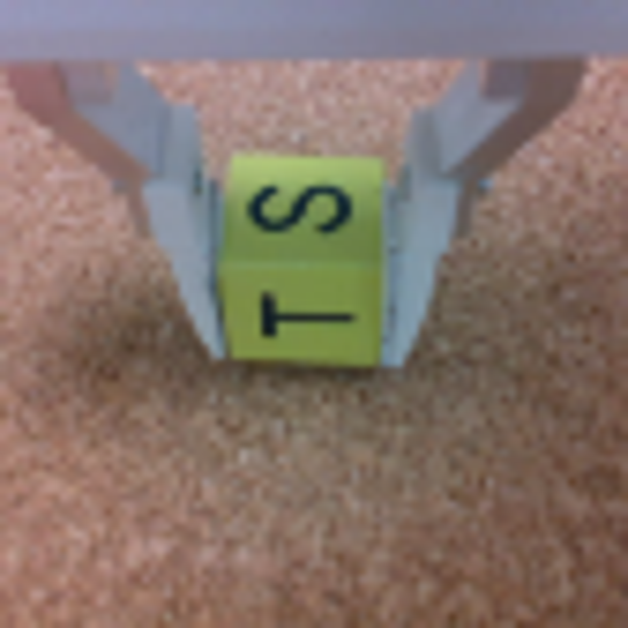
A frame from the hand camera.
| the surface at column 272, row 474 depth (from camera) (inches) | 7 |
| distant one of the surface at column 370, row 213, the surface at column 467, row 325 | surface at column 467, row 325 |
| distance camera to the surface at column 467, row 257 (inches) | 8 |
